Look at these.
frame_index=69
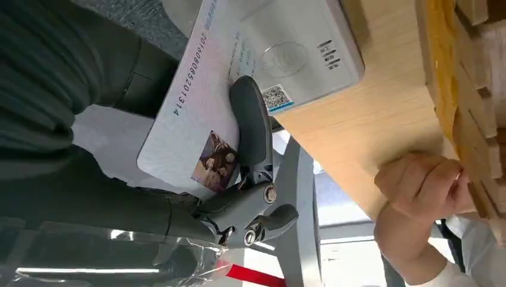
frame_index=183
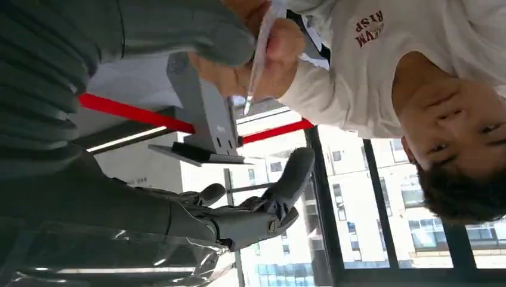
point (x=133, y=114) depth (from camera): 915 millimetres
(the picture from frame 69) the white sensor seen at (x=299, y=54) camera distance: 170 millimetres
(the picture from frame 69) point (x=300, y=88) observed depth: 198 millimetres
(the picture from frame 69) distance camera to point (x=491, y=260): 602 millimetres
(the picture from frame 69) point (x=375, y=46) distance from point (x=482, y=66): 113 millimetres
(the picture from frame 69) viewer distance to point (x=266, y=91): 201 millimetres
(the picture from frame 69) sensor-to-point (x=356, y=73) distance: 183 millimetres
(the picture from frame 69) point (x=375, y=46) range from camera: 201 millimetres
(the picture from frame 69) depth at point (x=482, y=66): 99 millimetres
